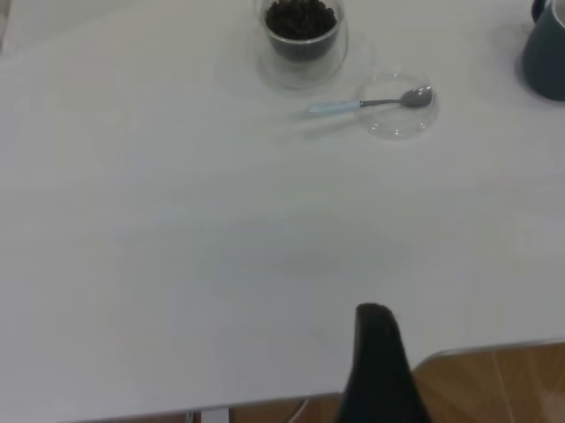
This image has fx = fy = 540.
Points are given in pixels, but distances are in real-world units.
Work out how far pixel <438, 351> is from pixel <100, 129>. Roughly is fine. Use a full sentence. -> From pixel <438, 351> to pixel <100, 129> it is 42 centimeters.
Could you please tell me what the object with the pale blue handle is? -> It is a small spoon.
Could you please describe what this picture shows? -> A white tabletop seen from above holds a few items along its far side, with a dark gripper part reaching in from the bottom and a brown wooden surface below the table's edge.
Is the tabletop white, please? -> Yes, the tabletop is white.
